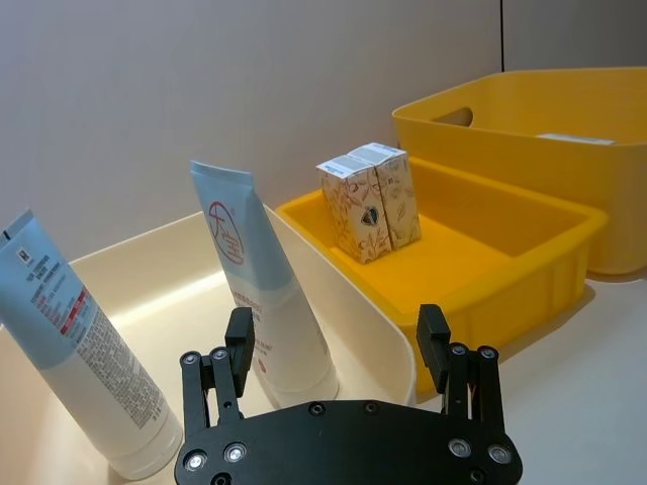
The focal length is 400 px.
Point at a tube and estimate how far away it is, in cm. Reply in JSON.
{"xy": [51, 313], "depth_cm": 20.2}
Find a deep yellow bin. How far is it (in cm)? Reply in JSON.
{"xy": [513, 113], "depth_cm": 54.3}
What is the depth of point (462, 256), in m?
0.391
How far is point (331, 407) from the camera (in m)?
0.127
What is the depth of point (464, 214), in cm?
40.6
